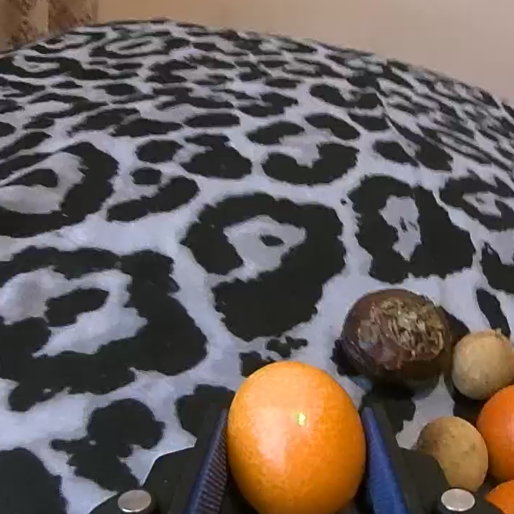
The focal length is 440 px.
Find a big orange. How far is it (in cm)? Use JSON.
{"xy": [295, 453], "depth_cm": 10.1}
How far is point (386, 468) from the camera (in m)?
0.092
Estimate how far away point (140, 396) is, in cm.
13.1
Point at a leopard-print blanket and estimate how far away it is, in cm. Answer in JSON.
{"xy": [72, 233], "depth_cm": 16.5}
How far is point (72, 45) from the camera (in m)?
0.295
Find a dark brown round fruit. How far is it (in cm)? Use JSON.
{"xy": [399, 337], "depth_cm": 14.6}
